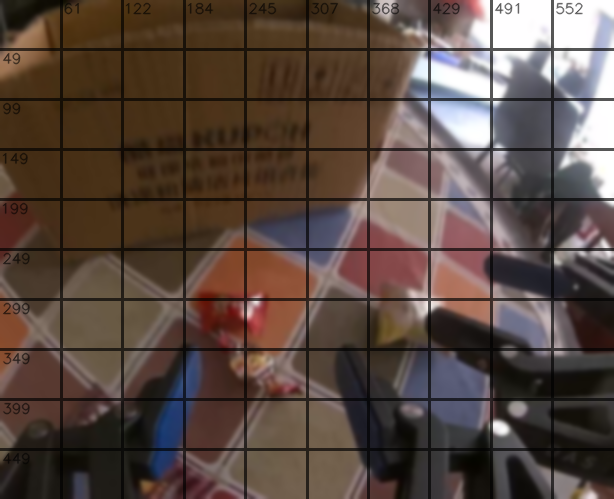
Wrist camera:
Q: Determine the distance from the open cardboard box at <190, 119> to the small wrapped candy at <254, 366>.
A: 13.1 centimeters
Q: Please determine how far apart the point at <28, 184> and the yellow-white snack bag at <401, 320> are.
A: 22.9 centimeters
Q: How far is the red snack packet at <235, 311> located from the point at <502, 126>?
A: 147.3 centimeters
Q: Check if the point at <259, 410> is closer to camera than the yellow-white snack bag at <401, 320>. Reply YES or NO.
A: YES
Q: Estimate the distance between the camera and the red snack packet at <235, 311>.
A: 17.4 centimeters
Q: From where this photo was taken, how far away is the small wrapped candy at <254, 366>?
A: 15.8 centimeters
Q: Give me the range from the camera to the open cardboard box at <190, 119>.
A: 13.2 centimeters
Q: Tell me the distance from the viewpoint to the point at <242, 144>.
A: 15.9 centimeters
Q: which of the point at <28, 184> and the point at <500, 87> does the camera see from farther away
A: the point at <500, 87>
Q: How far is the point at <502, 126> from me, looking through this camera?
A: 113.8 centimeters
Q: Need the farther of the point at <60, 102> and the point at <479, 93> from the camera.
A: the point at <479, 93>
